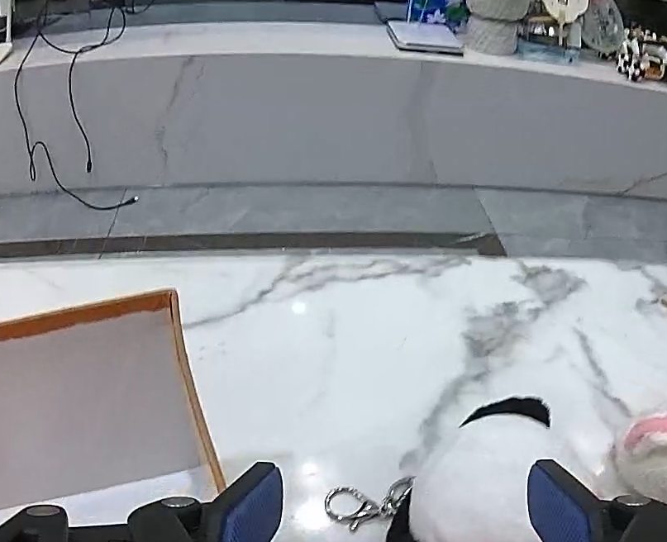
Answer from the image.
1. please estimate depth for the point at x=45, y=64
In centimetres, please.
113.3cm from the camera.
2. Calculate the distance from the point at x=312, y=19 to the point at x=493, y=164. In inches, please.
21.8in
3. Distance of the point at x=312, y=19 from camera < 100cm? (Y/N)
N
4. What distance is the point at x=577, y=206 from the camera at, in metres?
1.384m or so.
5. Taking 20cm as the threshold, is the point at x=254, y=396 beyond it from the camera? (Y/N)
Y
